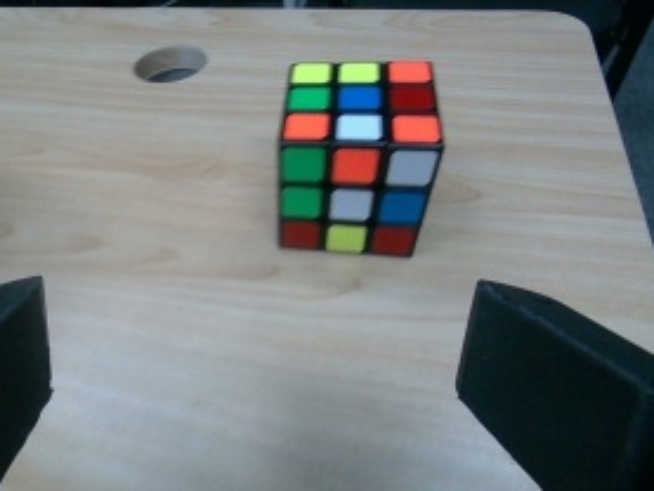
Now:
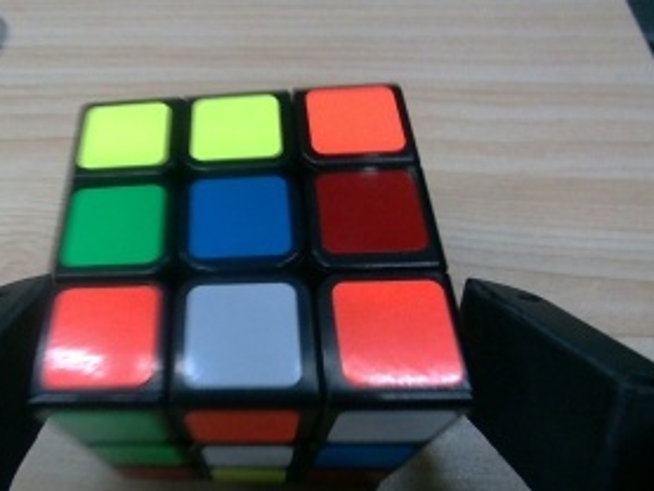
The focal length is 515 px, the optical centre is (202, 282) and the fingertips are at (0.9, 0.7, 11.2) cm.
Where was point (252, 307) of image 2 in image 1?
[363, 120]
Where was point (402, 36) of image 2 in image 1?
[451, 73]
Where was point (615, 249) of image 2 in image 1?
[559, 177]
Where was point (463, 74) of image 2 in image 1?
[486, 94]
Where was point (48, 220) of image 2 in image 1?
[235, 147]
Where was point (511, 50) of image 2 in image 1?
[517, 84]
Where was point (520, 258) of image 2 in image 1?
[505, 178]
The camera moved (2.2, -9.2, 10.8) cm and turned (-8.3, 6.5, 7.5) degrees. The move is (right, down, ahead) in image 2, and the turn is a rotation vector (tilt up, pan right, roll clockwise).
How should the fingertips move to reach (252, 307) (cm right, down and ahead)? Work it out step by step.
In image 1: (363, 120)
Lens distortion: small
Without the rotation = (363, 120) rotated by (8.3, -6.5, -7.5) degrees = (281, 22)
Shift in y = 22 − 307 = -285 px
Pixels from centre = 22 − 282 = -260 px
Depth = (focal length × move down − pixels from centre × move ahead) ÷ shift = (515 × (-9.2) − (-260) × 10.8) ÷ (-285) = (-4738 − (-2808)) ÷ (-285) = -1930 ÷ (-285) = 6.8 cm
Right of the camera = (x − centre x) × depth ÷ focal length = (252 − 202) × 6.8 ÷ 515 = 0.7 cm
Down from the camera = (y − centre y) × depth ÷ focal length = (307 − 282) × 6.8 ÷ 515 = 0.3 cm
From the fingertips = (right, down, depth) − fingertips = (0.7, 0.3, 6.8) − (0.9, 0.7, 11.2) = (-0.2, -0.4, -4.4) cm
Between the fingers? maybe
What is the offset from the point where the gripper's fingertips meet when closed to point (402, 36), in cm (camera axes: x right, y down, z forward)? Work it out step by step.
In image 1: (451, 73)
Lens distortion: small
Without the rotation = (451, 73) rotated by (8.3, -6.5, -7.5) degrees = (364, -37)
Shift in y = -37 − 36 = -73 px
Pixels from centre = -37 − 282 = -319 px
Depth = (focal length × move down − pixels from centre × move ahead) ÷ shift = (515 × (-9.2) − (-319) × 10.8) ÷ (-73) = (-4738 − (-3445.2)) ÷ (-73) = -1292.8 ÷ (-73) = 17.7 cm
Right of the camera = (x − centre x) × depth ÷ focal length = (402 − 202) × 17.7 ÷ 515 = 6.9 cm
Down from the camera = (y − centre y) × depth ÷ focal length = (36 − 282) × 17.7 ÷ 515 = -8.5 cm
From the fingertips = (right, down, depth) − fingertips = (6.9, -8.5, 17.7) − (0.9, 0.7, 11.2) = (6.0, -9.2, 6.5) cm
Between the fingers? no
